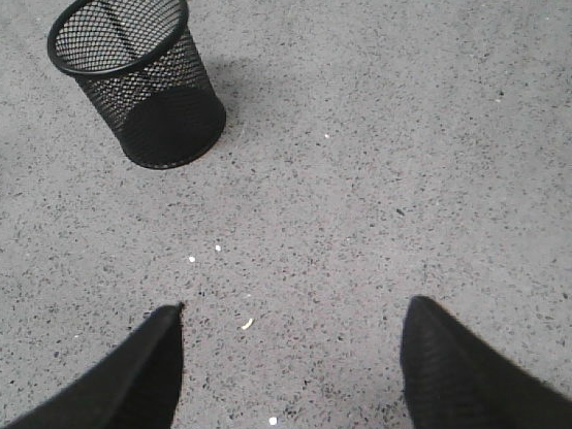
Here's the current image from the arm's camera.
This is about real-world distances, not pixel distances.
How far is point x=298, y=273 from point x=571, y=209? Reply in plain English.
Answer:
In the real scene, point x=298, y=273 and point x=571, y=209 are separated by 165 millimeters, point to point.
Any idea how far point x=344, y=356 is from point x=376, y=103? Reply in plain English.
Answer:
Between point x=344, y=356 and point x=376, y=103, the distance is 186 millimeters.
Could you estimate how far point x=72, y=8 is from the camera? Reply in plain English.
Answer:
Measured from the camera, point x=72, y=8 is 324 millimeters away.
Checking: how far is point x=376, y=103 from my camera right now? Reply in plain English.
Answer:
The picture puts point x=376, y=103 at a depth of 367 millimeters.
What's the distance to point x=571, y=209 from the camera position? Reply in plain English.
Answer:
The camera is separated from point x=571, y=209 by 296 millimeters.
